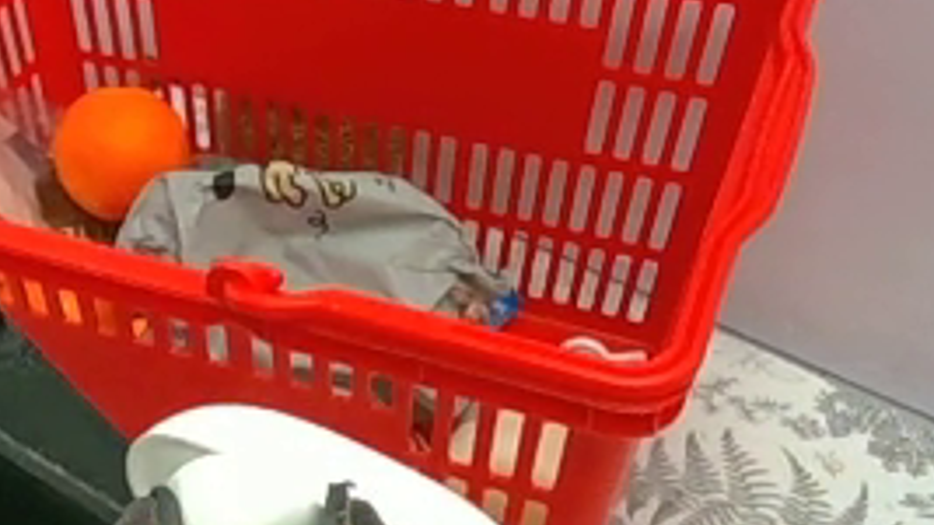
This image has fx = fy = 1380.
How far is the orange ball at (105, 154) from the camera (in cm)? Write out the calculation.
True span ≈ 7.4 cm
Edge pixels: (63, 188), (167, 105)
Apparent span = √((167 − 63)² + (188 − 105)²) = 133 px
Distance from the camera = focal length × true span / apparent span = 1380 × 7.4 / 133 = 76.8 cm
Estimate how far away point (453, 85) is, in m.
0.726
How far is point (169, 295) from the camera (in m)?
0.475
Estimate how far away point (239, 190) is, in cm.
61.2
